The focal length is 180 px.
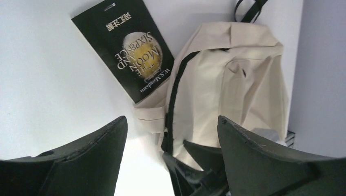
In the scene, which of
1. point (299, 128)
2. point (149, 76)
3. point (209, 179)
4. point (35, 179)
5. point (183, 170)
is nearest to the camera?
point (35, 179)

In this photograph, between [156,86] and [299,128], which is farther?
[299,128]

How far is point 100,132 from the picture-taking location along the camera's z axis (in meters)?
0.105

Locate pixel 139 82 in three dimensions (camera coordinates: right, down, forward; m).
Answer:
(-0.059, -0.029, 0.304)

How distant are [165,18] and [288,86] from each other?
53.0 centimetres

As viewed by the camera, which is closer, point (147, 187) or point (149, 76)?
point (149, 76)

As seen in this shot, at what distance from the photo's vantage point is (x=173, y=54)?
33.5 centimetres

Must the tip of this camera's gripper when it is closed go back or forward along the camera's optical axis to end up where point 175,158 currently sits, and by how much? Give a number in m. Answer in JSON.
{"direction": "forward", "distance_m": 0.122}

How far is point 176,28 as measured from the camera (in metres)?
0.328

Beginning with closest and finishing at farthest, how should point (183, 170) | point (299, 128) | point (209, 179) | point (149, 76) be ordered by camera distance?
point (209, 179)
point (183, 170)
point (149, 76)
point (299, 128)

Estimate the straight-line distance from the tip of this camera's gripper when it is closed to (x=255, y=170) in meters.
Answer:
0.081

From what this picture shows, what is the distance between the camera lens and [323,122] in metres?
0.618

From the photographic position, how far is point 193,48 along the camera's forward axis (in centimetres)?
32.2

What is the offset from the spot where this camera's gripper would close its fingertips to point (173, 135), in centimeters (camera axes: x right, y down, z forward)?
(0.0, 4.8, 16.6)

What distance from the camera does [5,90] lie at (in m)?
0.217

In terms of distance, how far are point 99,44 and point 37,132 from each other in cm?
15.1

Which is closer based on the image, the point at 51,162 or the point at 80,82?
the point at 51,162

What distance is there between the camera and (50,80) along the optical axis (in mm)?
239

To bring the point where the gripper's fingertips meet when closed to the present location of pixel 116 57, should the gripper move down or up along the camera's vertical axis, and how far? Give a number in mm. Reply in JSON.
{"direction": "up", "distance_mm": 82}

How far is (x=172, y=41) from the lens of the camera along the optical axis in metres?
0.327

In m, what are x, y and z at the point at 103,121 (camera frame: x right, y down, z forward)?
(-0.116, 0.038, 0.292)

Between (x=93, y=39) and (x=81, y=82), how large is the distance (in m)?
0.064

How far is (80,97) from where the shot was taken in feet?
0.867

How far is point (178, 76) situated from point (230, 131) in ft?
0.673

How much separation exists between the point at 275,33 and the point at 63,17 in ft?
1.735

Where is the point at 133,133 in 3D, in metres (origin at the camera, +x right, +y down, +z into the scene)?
(-0.075, 0.065, 0.324)

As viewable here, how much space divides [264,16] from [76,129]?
51.2cm
